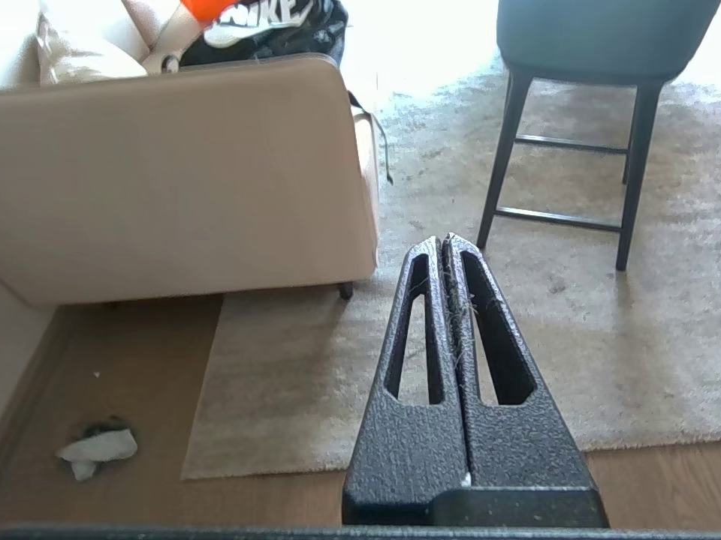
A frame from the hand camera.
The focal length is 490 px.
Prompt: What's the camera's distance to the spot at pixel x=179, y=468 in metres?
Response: I'd say 1.07m.

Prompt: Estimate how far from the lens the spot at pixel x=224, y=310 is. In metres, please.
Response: The spot at pixel x=224, y=310 sits about 1.32m away.

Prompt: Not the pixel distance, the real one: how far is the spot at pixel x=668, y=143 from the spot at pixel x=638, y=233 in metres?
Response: Around 0.46m, point to point.

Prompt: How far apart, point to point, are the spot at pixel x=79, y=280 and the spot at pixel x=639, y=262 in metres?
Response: They're about 1.38m apart.

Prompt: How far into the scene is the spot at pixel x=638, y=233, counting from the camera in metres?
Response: Roughly 1.29m.

